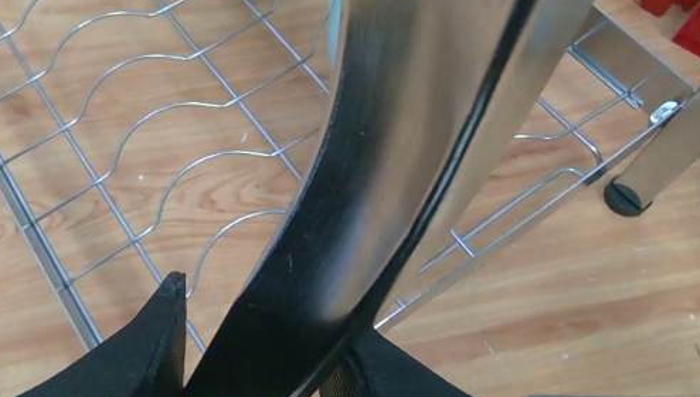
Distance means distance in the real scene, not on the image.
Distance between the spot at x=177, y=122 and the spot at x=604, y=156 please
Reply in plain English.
It comes to 24.6 centimetres.
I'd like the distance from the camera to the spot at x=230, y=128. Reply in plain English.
I'd say 35.9 centimetres.
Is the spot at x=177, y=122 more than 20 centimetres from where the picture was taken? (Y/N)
Y
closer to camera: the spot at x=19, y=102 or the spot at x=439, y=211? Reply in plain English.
The spot at x=439, y=211 is the nearer one.
